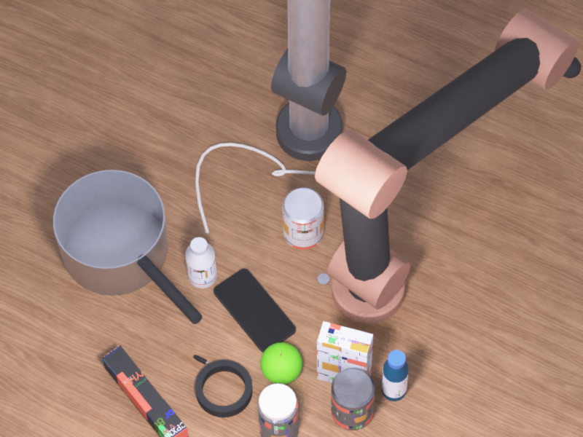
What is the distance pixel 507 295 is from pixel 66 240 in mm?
812

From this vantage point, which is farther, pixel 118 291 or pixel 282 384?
pixel 118 291

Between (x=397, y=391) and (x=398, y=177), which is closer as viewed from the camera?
(x=398, y=177)

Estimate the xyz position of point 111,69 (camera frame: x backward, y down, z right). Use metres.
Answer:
(-3.722, -0.288, -0.348)

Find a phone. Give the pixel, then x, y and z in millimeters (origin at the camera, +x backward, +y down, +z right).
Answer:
(254, 309), at (-3466, 164, -66)

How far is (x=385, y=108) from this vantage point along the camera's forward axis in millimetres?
3671

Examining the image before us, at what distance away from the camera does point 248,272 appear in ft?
11.49

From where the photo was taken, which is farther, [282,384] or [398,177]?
[282,384]

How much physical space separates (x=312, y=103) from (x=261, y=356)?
0.46 metres

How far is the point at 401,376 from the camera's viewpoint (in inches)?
129.93

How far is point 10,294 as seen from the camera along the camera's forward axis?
11.472 feet

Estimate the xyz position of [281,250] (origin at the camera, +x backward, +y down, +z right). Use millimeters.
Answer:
(-3532, 58, -18)

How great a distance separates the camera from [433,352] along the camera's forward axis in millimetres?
3431

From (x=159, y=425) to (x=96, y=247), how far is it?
1.290ft

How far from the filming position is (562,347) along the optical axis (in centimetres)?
343.2

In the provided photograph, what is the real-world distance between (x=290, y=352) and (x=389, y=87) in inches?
24.22

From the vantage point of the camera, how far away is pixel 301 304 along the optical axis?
136.96 inches

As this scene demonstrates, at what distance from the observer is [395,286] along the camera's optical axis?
11.171 ft
